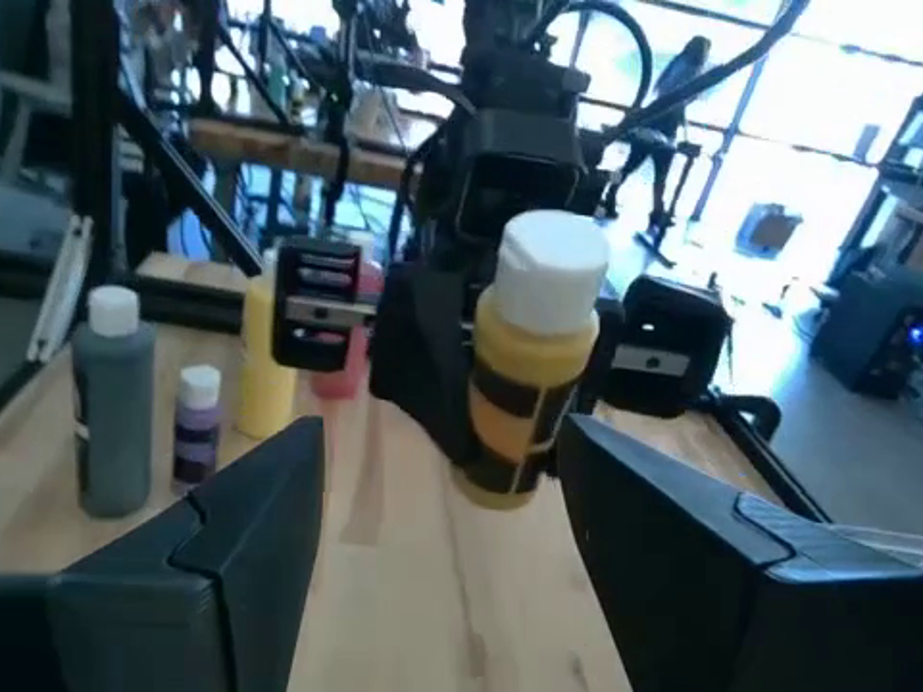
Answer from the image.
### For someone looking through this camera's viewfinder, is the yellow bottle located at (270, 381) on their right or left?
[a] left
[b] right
[a]

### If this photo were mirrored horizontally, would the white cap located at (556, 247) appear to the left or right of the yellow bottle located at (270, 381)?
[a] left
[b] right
[a]

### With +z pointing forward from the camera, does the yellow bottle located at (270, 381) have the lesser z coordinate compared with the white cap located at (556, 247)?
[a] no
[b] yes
[a]

